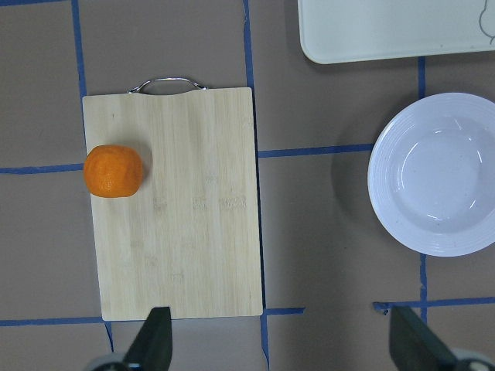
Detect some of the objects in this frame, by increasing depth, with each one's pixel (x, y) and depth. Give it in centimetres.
- orange fruit: [110, 171]; 44.4 cm
- white tray: [332, 31]; 49.9 cm
- white plate: [431, 168]; 50.9 cm
- wooden cutting board: [187, 242]; 52.4 cm

